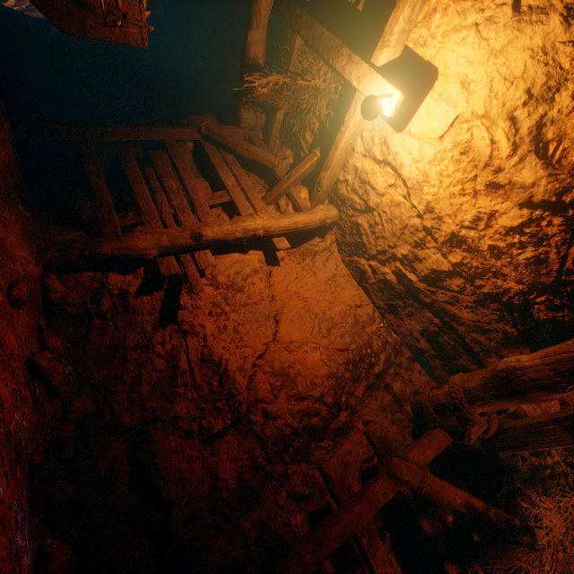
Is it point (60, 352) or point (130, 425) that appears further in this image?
point (130, 425)

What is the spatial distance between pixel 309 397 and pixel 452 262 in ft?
8.20

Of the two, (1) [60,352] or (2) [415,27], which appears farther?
(2) [415,27]

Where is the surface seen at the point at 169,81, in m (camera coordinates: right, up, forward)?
(-2.92, 5.10, 7.11)

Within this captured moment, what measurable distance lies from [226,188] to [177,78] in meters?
4.43

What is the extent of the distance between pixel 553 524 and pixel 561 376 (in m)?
1.80

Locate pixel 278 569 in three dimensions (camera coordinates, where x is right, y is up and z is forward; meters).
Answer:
(-0.07, -2.31, 2.35)

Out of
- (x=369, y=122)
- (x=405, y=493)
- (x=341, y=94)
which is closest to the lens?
(x=405, y=493)

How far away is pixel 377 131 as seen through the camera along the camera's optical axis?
418cm

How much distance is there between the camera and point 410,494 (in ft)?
10.2

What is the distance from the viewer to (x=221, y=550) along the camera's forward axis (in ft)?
9.09

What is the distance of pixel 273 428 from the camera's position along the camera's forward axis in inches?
136

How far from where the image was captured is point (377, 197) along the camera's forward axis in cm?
446

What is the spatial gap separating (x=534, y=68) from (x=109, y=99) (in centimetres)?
756

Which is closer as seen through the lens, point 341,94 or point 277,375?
point 277,375

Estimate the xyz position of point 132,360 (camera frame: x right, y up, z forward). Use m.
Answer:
(-1.92, -0.92, 3.56)

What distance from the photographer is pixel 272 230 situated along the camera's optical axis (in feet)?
14.9

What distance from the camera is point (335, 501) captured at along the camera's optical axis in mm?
2893

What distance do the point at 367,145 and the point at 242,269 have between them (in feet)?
8.85

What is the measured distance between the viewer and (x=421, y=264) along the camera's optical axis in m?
3.98

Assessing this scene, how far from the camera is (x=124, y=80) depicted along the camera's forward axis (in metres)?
6.69

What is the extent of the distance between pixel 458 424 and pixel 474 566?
133 centimetres

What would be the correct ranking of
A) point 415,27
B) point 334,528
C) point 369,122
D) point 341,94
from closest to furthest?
point 334,528 → point 415,27 → point 369,122 → point 341,94
